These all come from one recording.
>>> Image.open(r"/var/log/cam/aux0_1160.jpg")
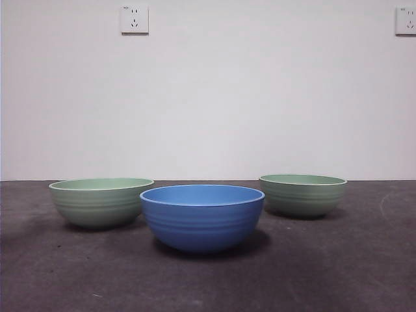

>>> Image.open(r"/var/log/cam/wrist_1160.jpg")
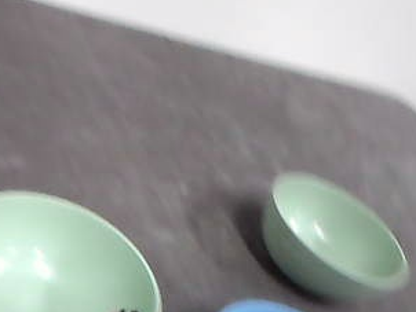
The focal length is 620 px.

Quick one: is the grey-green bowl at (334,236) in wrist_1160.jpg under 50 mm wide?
no
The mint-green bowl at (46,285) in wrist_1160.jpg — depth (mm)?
419 mm
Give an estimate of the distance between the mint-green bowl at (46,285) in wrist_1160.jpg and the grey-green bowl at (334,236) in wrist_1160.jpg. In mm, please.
321 mm
